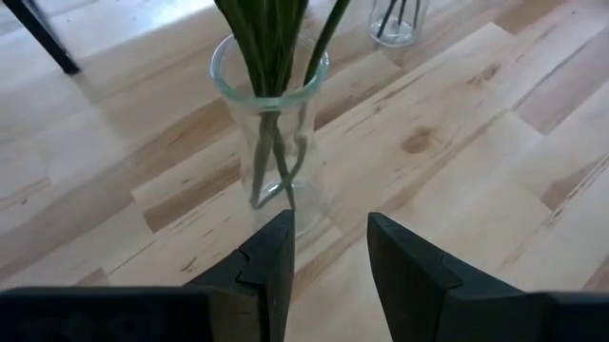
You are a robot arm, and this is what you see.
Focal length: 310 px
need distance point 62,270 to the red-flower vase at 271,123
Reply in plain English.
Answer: Around 20.0 cm.
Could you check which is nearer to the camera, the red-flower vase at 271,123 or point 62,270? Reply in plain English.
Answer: Going with the red-flower vase at 271,123.
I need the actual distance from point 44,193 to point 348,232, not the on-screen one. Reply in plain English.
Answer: Estimated: 24.4 cm.
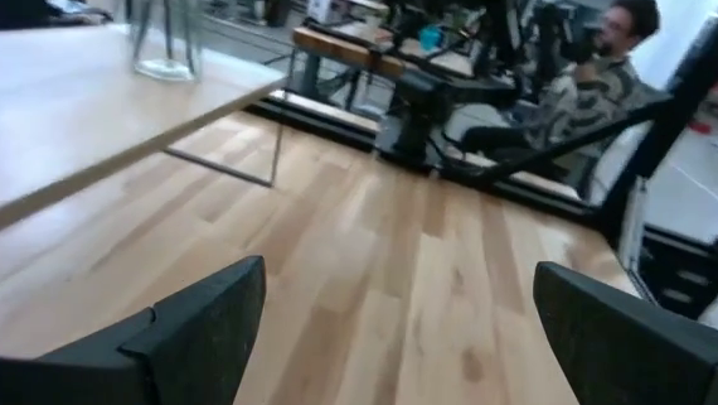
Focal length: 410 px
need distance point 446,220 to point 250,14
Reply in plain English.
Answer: Around 506.6 cm.
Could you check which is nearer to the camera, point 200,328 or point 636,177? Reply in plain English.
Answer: Going with point 200,328.
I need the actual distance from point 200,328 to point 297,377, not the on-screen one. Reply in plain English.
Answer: Estimated: 26.3 cm.
